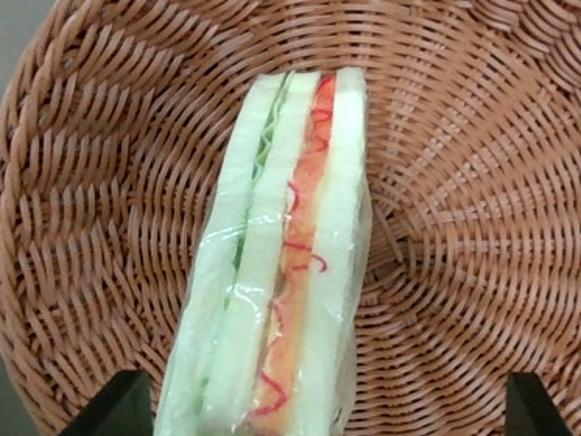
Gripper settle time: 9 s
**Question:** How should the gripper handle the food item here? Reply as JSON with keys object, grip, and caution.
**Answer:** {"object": "wrapped sandwich", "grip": "light pinch across the narrow width", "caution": "don't squeeze hard, it may be soft and the wrap could slip"}

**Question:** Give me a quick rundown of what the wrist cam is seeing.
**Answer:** A wrapped sandwich is lying in a round, brown woven basket. It has pale bread layers with green and orange-red fillings showing. Two dark gripper fingers are visible at the bottom corners.

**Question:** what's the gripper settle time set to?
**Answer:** 9 s

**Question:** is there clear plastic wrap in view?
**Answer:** Yes, around the food.

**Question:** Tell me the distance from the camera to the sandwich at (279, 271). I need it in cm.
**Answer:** 19.4 cm.

